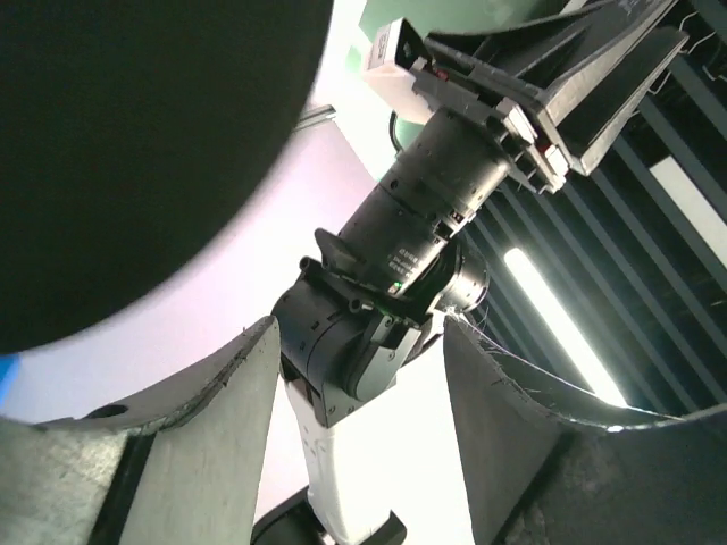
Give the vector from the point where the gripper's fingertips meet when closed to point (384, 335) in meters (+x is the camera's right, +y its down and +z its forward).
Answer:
(0.012, 0.017, 0.104)

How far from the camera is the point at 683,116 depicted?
1.497m

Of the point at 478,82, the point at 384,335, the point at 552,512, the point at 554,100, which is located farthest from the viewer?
the point at 384,335

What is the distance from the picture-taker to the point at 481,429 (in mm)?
103

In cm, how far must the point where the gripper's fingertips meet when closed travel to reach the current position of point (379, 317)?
9.7

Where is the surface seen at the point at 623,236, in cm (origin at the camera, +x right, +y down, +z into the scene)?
(108.8, -15.6, 186.2)

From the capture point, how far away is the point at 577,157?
0.762 ft

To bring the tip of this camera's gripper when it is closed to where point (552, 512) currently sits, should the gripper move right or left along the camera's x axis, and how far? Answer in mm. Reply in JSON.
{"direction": "right", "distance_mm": 31}

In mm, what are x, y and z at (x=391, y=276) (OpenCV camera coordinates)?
(14, 2, 255)

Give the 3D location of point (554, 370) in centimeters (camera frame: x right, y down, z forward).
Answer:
(108.8, 56.3, 254.6)

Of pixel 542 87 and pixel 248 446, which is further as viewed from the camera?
pixel 542 87

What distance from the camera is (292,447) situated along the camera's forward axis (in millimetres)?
805

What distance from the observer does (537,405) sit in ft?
0.250

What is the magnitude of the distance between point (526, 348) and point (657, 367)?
2.396ft

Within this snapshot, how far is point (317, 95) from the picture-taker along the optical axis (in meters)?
1.033

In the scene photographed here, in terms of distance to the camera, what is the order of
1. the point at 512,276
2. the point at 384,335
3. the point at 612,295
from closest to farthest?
the point at 384,335, the point at 612,295, the point at 512,276

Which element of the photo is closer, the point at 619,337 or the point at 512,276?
the point at 619,337

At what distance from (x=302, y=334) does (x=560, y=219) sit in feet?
6.491

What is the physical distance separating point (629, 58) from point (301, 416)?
29.3 centimetres

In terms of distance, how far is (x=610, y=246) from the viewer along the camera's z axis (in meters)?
1.867

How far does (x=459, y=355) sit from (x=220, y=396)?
66mm

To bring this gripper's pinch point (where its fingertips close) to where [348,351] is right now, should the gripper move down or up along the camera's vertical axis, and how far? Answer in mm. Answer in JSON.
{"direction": "down", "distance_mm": 25}

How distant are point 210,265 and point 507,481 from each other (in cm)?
89.3

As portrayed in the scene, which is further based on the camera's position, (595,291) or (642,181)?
(595,291)

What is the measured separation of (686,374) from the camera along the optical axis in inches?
75.82

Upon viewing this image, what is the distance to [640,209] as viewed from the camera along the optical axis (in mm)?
1740

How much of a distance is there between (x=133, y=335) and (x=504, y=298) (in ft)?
7.124
